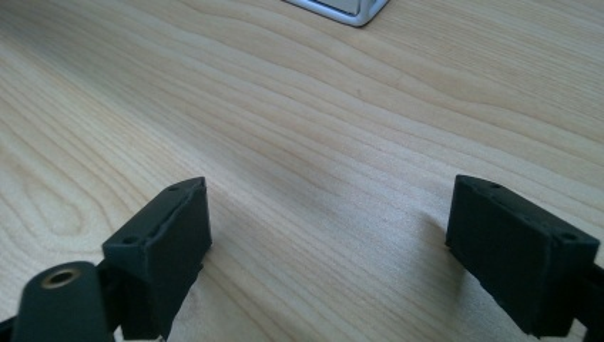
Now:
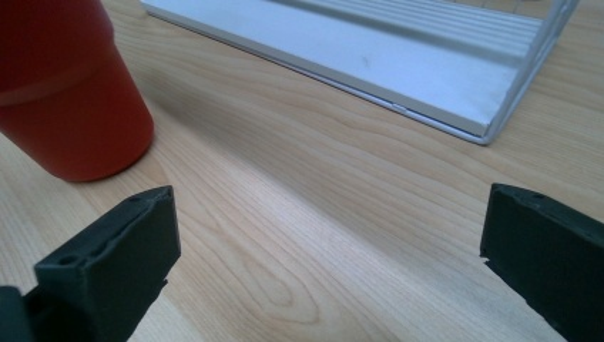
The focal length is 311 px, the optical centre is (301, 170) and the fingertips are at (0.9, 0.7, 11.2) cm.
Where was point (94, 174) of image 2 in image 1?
out of view
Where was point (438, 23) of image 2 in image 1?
out of view
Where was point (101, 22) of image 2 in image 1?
out of view
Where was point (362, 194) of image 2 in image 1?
[199, 91]
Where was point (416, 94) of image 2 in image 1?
out of view
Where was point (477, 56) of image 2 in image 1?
out of view
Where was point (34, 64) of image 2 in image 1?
out of view
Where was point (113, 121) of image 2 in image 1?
out of view
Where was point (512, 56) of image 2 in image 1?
out of view
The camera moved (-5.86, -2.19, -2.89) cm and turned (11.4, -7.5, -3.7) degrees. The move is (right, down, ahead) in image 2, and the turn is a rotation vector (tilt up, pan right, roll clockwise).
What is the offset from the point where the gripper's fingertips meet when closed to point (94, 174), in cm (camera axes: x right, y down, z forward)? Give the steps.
Match in image 1: out of view, so can't triangulate
Depth by eye ≈ 18.7 cm
Right of the camera ≈ -12.6 cm
Down from the camera ≈ 0.2 cm
Offset = (right, down, depth) - fingertips = (-12.6, 0.2, 18.7) - (0.9, 0.7, 11.2) = (-13.5, -0.5, 7.5) cm
Is that point where the fingertips would close? no
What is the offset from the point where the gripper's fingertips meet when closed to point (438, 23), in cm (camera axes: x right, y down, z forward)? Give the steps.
Match in image 1: out of view, so can't triangulate
Depth by eye ≈ 26.3 cm
Right of the camera ≈ 11.7 cm
Down from the camera ≈ -12.6 cm
Offset = (right, down, depth) - fingertips = (11.7, -12.6, 26.3) - (0.9, 0.7, 11.2) = (10.8, -13.3, 15.1) cm
Is that point where the fingertips would close? no
